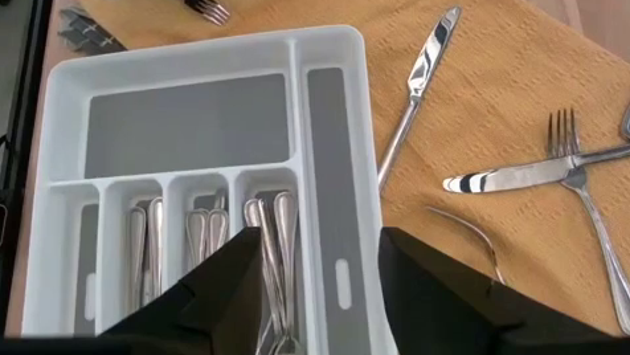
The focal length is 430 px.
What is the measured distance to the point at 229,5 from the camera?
43.9 cm

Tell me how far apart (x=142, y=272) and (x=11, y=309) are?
0.137m

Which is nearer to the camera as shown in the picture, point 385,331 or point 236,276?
point 236,276

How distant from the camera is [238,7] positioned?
439mm

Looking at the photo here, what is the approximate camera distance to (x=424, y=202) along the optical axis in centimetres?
38.9

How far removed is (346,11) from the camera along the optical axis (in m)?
0.438

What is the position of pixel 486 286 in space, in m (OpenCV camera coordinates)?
(0.029, 0.018, 0.075)

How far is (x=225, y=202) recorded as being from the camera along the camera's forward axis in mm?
386

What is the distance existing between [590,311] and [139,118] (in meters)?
0.440

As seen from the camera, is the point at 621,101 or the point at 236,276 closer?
the point at 236,276

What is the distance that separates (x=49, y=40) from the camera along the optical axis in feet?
1.515

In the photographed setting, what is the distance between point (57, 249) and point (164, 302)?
382mm

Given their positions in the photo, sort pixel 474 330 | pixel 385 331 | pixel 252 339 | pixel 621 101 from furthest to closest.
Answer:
1. pixel 621 101
2. pixel 385 331
3. pixel 252 339
4. pixel 474 330

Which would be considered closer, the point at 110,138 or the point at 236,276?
the point at 236,276

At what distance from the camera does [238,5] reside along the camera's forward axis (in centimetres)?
43.9

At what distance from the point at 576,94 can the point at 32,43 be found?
0.568 metres

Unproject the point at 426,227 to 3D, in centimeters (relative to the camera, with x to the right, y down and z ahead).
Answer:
(9.7, 4.3, 38.4)

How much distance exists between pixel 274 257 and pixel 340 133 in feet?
0.434

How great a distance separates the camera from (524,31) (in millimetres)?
429

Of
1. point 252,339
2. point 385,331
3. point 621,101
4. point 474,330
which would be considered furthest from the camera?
point 621,101

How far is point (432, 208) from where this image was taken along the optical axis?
38.8 centimetres

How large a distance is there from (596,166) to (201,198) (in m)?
0.350

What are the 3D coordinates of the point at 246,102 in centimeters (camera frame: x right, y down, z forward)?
(-6.8, -7.4, 42.2)
